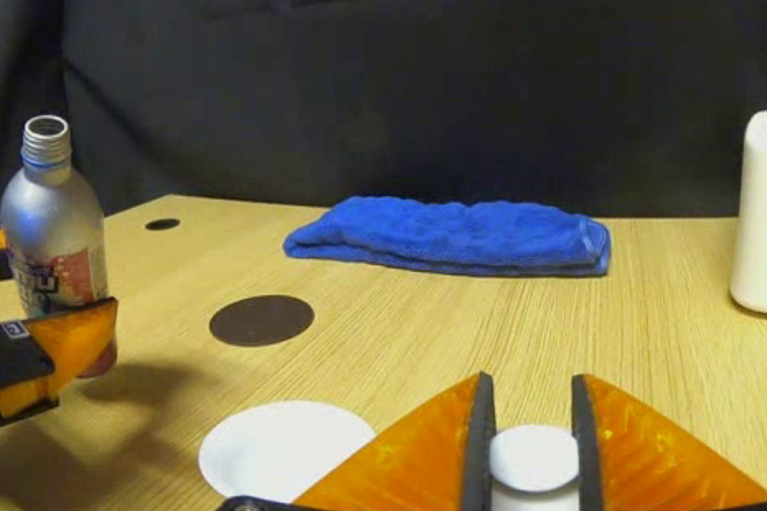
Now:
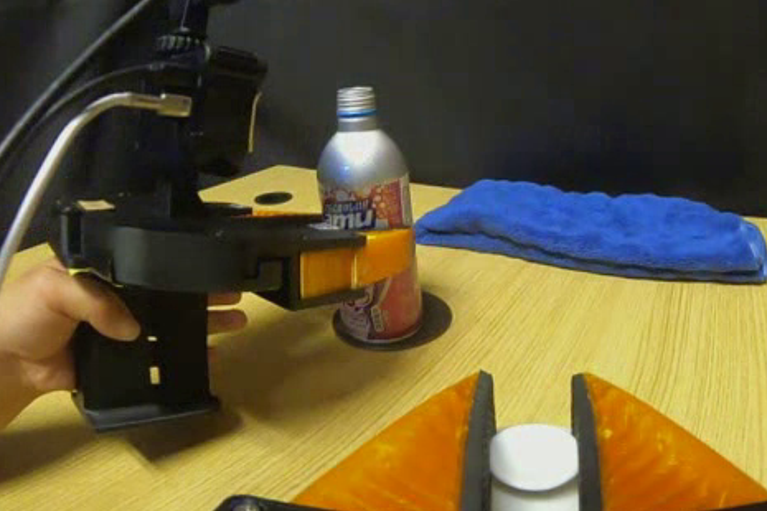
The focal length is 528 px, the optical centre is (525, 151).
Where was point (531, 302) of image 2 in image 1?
[384, 303]
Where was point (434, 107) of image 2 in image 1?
[303, 131]
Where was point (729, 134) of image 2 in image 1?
[570, 140]
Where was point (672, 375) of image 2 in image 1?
[502, 359]
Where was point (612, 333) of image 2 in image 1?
[454, 326]
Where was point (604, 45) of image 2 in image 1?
[449, 65]
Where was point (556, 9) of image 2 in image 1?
[404, 33]
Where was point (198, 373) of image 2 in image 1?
moved
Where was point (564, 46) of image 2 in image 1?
[414, 68]
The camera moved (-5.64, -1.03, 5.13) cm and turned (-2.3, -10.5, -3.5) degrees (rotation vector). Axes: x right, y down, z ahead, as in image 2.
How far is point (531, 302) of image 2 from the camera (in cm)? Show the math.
Match in image 1: (384, 303)
Lens distortion: too large to triangulate
Depth: about 42.6 cm
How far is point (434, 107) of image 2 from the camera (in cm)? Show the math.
Match in image 1: (303, 131)
Lens distortion: too large to triangulate
Depth: about 67.2 cm
